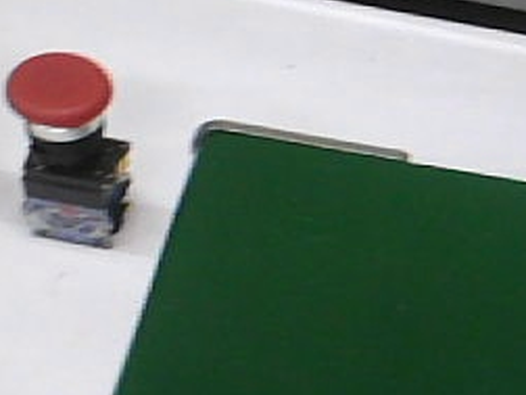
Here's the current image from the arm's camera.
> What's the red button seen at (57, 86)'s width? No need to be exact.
~37mm
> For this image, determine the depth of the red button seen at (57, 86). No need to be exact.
~380mm
